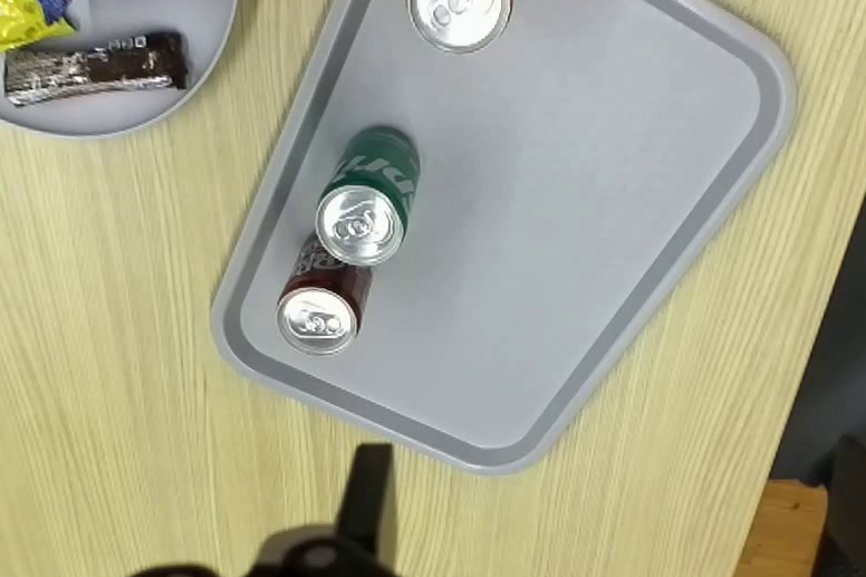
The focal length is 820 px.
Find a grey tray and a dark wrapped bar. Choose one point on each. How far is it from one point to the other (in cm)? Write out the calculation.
Grey tray: at (544, 209), depth ≈ 59.9 cm
Dark wrapped bar: at (98, 67), depth ≈ 55.3 cm
Difference in the image plane ≈ 31.7 cm
Depth difference = 59.9 - 55.3 = 4.6 cm
Distance = √(difference in the image plane² + depth difference²) = √(31.7² + 4.6²) = 32.0 cm
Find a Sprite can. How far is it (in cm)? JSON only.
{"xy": [361, 215], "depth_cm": 49.7}
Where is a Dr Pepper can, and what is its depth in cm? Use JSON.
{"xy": [319, 313], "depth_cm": 53.2}
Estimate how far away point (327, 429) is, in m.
0.726
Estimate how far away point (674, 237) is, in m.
0.602
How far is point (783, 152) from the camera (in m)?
0.558
